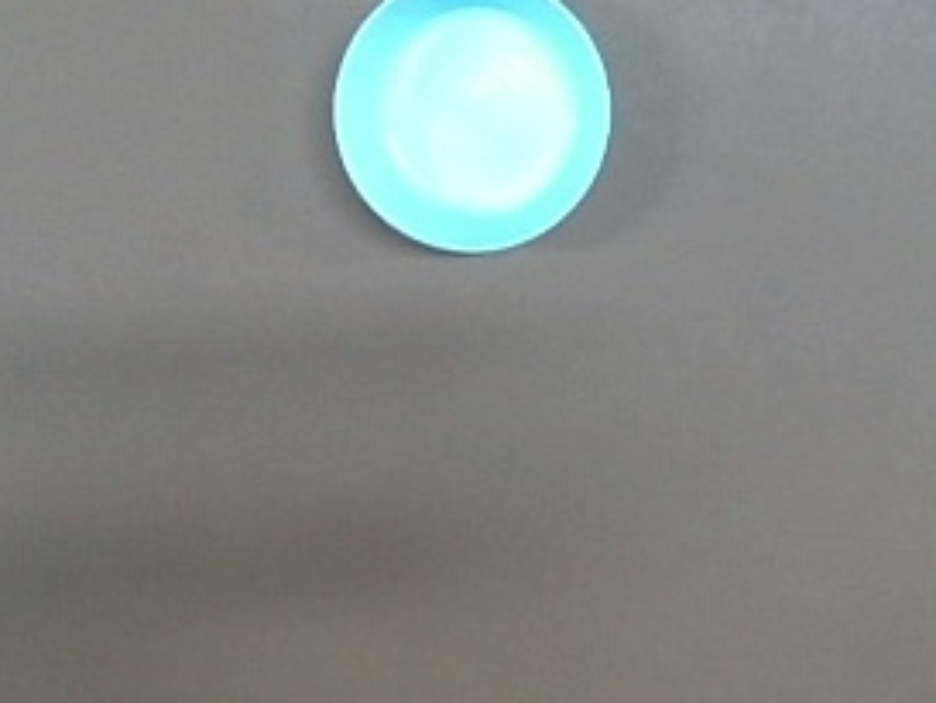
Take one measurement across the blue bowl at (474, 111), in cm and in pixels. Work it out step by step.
Physical size ≈ 12.2 cm
Edge pixels: (334, 111), (608, 111)
Size in the image = 608 − 334 = 274 px
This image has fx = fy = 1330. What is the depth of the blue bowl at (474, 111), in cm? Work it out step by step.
Depth = focal length × physical size / size in the image = 1330 × 12.2 / 274 = 59.2 cm
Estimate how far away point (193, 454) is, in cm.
66.0
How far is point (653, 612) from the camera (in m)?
0.67
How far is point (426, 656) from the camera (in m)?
0.68
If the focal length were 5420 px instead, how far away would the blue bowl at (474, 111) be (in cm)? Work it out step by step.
Depth = focal length × physical size / size in the image = 5420 × 12.2 / 274 = 241.3 cm
